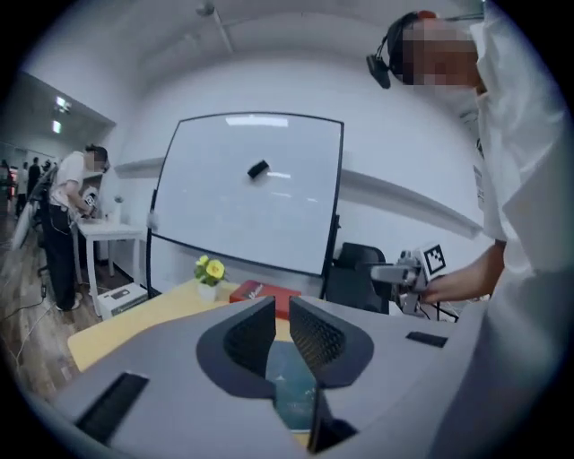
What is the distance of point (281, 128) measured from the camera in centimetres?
68.8

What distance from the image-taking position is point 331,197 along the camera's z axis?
0.67 m

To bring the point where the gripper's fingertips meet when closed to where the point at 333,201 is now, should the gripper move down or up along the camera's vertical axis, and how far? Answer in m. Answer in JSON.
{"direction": "up", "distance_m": 0.202}

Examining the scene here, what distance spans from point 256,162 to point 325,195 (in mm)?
416

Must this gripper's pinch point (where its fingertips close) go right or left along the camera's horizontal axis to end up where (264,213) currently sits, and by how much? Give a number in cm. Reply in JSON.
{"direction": "left", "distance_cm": 11.3}

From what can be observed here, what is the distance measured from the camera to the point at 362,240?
36.81 inches

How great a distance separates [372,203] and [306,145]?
0.67 meters

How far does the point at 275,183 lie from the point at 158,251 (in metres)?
1.34

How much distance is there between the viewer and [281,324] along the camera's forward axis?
377 mm

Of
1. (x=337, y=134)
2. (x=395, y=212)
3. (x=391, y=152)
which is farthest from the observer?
(x=395, y=212)

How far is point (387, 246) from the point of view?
91.7cm

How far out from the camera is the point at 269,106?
2.807 ft

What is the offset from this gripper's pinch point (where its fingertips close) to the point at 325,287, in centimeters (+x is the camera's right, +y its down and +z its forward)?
(20.7, 25.1, 55.8)

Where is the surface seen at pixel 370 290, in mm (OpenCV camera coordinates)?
(572, 405, 765)

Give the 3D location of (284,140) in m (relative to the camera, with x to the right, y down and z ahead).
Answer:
(0.002, -0.509, 0.686)

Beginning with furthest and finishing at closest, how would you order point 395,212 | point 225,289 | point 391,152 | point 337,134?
point 395,212
point 391,152
point 337,134
point 225,289

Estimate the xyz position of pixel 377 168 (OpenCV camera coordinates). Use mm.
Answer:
(654, -438, 800)

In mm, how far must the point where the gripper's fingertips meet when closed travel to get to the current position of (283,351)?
285

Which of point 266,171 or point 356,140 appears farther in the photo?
point 356,140

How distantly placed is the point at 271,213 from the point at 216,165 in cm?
45.1

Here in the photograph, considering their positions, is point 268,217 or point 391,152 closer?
point 268,217

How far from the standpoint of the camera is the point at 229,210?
2.312ft

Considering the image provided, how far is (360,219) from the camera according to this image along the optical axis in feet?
3.09

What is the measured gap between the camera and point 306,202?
678 mm

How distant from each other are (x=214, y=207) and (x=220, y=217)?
2.68 inches

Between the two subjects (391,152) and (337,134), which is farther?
(391,152)

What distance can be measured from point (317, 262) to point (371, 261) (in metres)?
0.46
